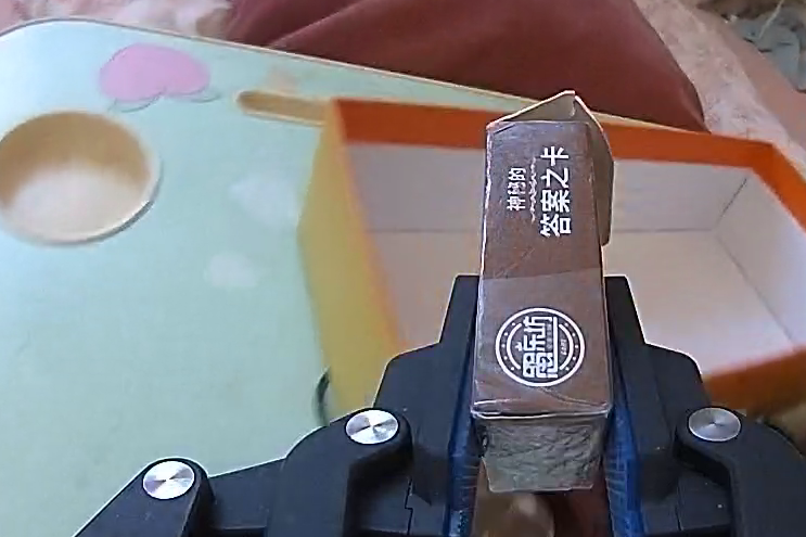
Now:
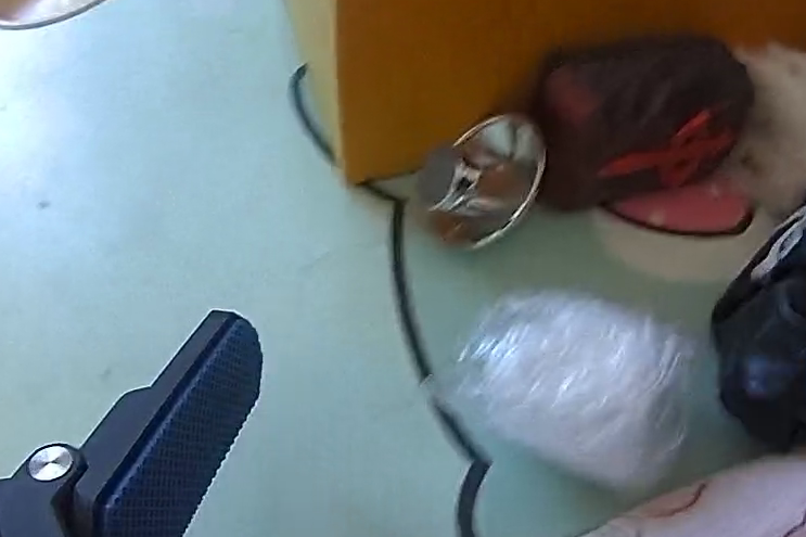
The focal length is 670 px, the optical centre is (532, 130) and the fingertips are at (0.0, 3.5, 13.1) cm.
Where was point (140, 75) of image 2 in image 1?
[159, 352]
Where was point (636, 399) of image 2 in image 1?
out of view
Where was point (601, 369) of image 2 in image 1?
out of view
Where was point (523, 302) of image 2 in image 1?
out of view
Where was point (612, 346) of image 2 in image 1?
out of view
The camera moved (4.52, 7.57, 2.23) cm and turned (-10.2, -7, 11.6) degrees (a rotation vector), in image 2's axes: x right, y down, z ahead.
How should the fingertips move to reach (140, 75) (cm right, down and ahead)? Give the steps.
Same point in image 1: (159, 352)
Lens distortion: too large to triangulate
Depth by eye ≈ 19.2 cm
Right of the camera ≈ -12.8 cm
Down from the camera ≈ -1.8 cm
Offset = (right, down, depth) - fingertips = (-12.8, -1.8, 19.2) - (0.0, 3.5, 13.1) = (-12.8, -5.3, 6.1) cm
Between the fingers? no
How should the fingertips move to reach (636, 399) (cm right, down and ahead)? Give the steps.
Same point in image 1: out of view, so can't triangulate
Depth by eye ≈ 11.2 cm
Right of the camera ≈ 1.9 cm
Down from the camera ≈ 4.8 cm
Offset = (right, down, depth) - fingertips = (1.9, 4.8, 11.2) - (0.0, 3.5, 13.1) = (1.9, 1.3, -1.9) cm
Between the fingers? yes
